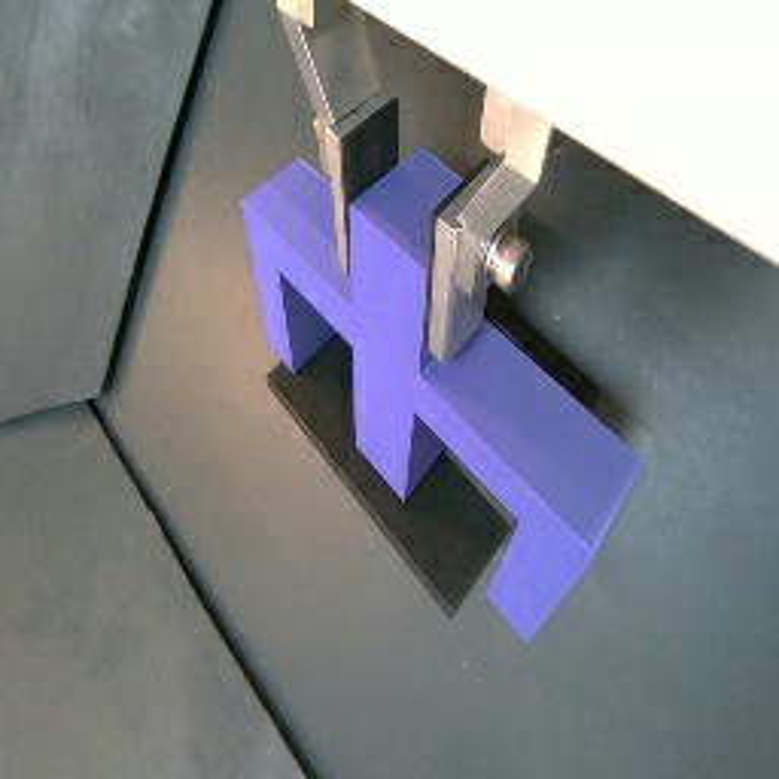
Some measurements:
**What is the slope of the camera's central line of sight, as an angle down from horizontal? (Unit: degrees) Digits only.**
61

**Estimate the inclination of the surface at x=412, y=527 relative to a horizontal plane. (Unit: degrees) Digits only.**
53

